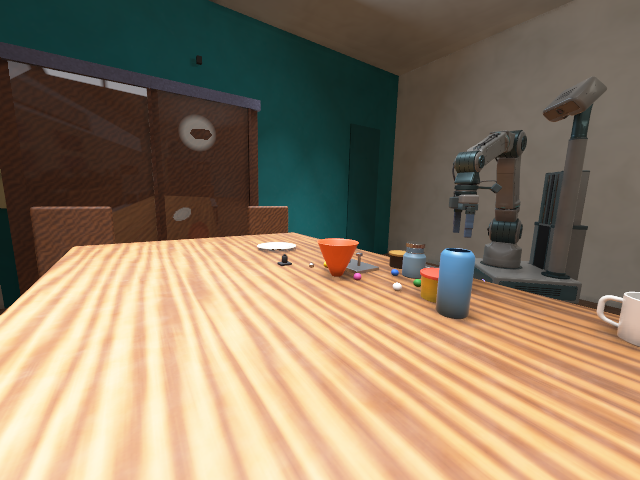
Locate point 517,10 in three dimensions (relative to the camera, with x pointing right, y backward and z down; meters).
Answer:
(2.198, -3.030, -2.554)

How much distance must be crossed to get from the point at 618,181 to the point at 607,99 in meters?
0.84

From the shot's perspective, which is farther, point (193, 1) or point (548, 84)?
point (548, 84)

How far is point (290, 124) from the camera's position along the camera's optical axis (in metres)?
3.73

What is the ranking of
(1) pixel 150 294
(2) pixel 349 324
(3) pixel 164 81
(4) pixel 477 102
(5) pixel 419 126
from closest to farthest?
(2) pixel 349 324 → (1) pixel 150 294 → (3) pixel 164 81 → (4) pixel 477 102 → (5) pixel 419 126

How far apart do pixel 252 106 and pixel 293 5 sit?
1.29m

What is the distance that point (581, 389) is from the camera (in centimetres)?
42.0

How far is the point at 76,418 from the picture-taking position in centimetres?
34.6

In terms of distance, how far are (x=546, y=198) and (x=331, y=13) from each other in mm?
3239

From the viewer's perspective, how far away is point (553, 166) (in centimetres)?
313.1

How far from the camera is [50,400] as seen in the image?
0.37 metres

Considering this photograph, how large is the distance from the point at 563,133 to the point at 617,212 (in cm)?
99.8

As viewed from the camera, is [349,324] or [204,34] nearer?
[349,324]

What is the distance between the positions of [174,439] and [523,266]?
143.1 centimetres

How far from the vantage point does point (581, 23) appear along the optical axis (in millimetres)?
2859

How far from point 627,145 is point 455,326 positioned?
3555 mm

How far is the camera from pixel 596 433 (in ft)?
1.12

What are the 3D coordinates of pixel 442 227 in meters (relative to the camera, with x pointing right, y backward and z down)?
(1.941, -4.316, -0.198)

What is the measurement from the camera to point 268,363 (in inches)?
18.39

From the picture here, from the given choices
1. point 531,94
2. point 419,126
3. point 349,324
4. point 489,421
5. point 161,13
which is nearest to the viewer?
point 489,421

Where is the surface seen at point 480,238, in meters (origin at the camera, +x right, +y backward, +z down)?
(2.270, -3.852, -0.021)

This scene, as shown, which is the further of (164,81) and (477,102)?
(477,102)

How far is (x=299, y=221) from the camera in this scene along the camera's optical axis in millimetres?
4036
